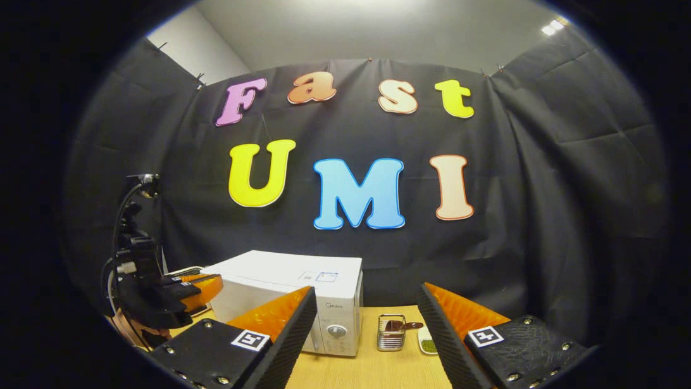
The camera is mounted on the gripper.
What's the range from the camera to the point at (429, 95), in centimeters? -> 82.3cm.
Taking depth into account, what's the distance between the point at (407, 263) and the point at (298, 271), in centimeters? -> I'd say 42.7cm.
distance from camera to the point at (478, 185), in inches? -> It's 28.5in away.
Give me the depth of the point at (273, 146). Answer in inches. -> The camera is 32.2in from the point at (273, 146).
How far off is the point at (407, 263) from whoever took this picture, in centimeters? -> Its depth is about 70.8cm.
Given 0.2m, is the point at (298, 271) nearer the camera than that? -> No.
